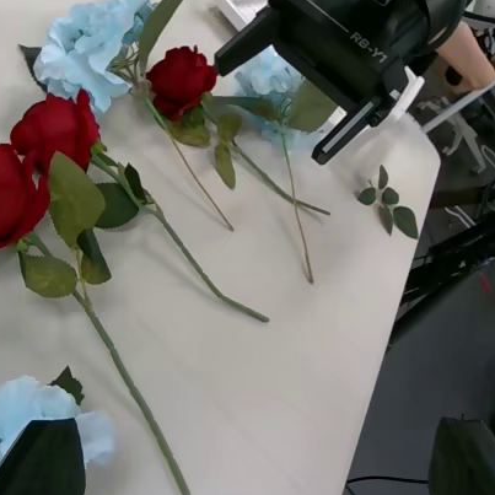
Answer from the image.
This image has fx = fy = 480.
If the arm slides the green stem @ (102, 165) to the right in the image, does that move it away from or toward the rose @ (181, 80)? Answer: toward
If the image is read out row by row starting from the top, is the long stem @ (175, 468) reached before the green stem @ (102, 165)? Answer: no
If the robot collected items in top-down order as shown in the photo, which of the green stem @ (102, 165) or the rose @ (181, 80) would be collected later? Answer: the green stem
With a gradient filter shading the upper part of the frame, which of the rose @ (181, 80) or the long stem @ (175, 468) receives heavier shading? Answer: the rose
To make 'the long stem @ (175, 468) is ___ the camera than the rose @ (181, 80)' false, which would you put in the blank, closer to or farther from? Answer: farther from
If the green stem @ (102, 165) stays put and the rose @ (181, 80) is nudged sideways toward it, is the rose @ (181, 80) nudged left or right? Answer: left
